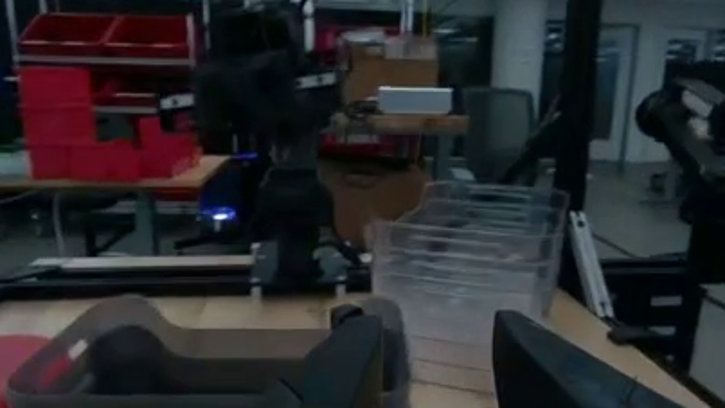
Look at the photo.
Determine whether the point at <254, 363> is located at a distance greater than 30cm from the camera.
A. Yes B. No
A
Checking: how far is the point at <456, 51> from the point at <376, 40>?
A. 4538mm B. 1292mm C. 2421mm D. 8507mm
C
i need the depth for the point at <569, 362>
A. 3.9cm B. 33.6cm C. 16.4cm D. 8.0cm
D
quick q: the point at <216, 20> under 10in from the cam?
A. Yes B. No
B
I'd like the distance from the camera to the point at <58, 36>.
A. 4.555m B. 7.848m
A
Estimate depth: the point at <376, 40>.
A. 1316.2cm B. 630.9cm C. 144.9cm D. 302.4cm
D
